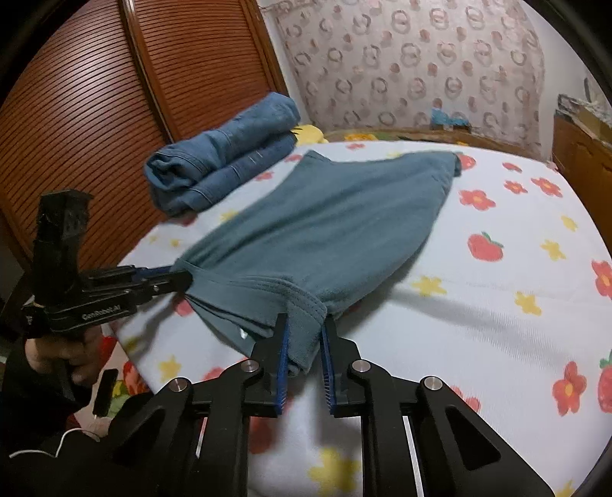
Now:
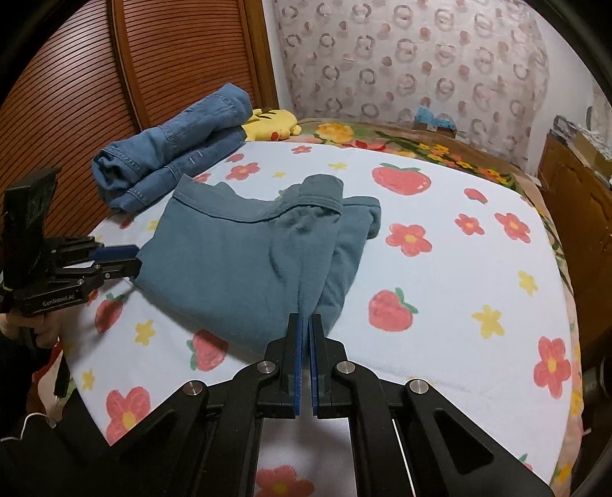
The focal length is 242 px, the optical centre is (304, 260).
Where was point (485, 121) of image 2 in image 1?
[495, 113]
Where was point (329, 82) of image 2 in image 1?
[343, 95]
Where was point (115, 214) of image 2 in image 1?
[172, 217]
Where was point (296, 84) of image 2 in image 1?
[312, 101]
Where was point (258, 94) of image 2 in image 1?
hidden
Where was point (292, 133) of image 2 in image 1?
hidden
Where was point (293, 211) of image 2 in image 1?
moved
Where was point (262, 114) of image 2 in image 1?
hidden
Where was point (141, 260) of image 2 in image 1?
moved
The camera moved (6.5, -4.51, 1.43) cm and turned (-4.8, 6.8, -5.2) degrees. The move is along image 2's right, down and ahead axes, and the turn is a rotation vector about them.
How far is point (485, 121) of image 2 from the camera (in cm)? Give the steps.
Same point in image 1: (495, 113)
Lens distortion: too large to triangulate
Estimated depth ~ 114.5 cm
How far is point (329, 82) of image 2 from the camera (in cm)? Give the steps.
Same point in image 1: (343, 95)
Lens distortion: too large to triangulate
Estimated depth ~ 154.6 cm
